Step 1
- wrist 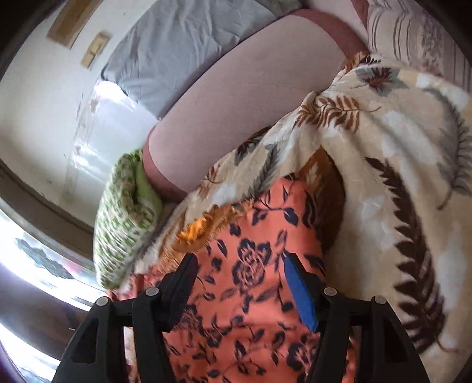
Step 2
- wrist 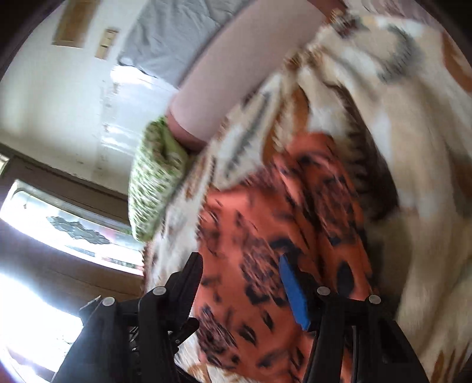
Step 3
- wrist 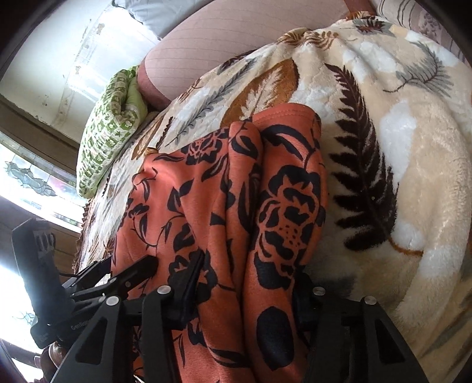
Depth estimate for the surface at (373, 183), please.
The camera is 4.0 inches from the surface at (373, 183).
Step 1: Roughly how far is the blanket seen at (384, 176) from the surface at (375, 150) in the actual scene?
My estimate is 1.6 inches.
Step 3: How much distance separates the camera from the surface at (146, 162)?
Somewhere near 8.1 inches.
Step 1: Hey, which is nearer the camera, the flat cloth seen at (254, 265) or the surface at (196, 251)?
That would be the flat cloth seen at (254, 265).
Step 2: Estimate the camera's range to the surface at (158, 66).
It's 19.4 inches away.
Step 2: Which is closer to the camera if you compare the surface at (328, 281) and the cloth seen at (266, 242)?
Closer: the surface at (328, 281)
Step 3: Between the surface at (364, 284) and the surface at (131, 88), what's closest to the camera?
The nearer one is the surface at (364, 284).
